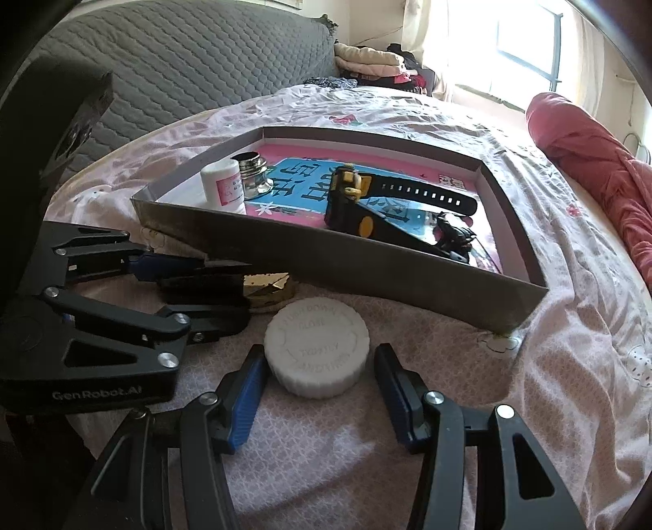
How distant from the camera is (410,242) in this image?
124mm

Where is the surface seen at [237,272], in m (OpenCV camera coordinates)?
(-0.048, -0.007, 0.133)

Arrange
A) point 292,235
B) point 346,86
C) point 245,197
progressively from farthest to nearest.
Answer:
point 346,86 → point 245,197 → point 292,235

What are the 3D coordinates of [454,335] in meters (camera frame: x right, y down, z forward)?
(0.069, 0.026, 0.116)

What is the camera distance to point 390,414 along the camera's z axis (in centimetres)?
8.4

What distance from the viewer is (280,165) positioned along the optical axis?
25.2 cm

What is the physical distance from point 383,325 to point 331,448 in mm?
64

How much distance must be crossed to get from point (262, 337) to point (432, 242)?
12.4cm

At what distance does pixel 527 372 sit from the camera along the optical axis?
3.54 inches

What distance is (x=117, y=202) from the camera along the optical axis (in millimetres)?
198

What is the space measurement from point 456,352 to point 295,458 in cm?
9.1

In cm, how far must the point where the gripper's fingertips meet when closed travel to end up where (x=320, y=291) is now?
3.4

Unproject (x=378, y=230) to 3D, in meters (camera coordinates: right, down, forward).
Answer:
(0.030, -0.029, 0.131)

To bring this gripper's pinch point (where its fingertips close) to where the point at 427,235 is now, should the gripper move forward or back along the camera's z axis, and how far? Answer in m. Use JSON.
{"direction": "forward", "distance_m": 0.034}

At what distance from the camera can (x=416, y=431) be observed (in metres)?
0.066

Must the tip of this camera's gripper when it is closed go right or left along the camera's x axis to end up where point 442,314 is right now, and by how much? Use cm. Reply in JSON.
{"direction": "right", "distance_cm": 6.2}

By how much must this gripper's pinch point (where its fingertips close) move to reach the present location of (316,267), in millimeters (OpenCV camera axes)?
(-5, -46, 2)

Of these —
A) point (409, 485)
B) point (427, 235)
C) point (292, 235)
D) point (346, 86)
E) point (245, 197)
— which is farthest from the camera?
point (346, 86)

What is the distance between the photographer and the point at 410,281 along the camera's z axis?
115 mm

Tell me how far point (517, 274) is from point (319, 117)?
1.557 ft

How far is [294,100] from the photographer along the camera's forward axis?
598mm

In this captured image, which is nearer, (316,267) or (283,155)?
(316,267)

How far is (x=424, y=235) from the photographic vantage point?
0.163 m

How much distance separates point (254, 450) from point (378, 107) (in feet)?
2.328

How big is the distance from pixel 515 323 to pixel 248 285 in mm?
148

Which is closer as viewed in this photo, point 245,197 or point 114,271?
point 114,271

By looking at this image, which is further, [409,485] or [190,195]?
[190,195]
